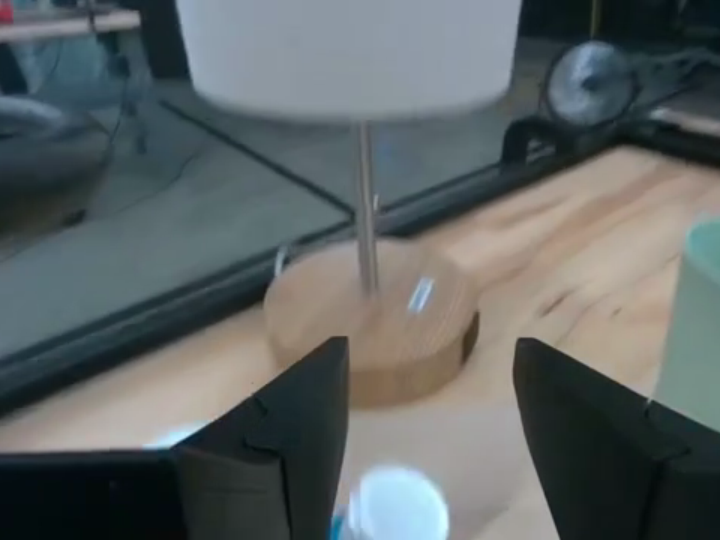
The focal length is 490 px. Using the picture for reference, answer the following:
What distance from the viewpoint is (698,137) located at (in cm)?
58.5

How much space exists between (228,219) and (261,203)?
211mm

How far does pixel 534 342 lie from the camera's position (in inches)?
3.93

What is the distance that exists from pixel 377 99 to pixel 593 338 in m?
0.231

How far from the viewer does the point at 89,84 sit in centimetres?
286.9

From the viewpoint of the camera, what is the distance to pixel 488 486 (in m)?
0.236

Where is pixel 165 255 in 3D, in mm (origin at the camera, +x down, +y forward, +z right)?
(-61, 2183, -837)

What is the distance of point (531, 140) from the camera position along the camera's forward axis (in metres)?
0.594

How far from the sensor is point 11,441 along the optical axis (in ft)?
0.947

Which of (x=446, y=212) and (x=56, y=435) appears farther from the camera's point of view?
(x=446, y=212)

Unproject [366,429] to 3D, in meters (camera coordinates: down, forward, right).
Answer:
(0.090, 0.273, 0.004)

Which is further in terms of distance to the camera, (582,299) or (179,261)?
(179,261)

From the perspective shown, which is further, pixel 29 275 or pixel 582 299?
pixel 29 275

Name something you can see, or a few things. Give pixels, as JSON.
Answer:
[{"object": "white-capped bottle", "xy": [396, 503]}]

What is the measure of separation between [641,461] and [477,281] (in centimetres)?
33.1

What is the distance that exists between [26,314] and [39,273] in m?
0.294

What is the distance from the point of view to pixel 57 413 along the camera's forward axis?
11.93 inches

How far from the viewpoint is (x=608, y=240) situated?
42.2 centimetres
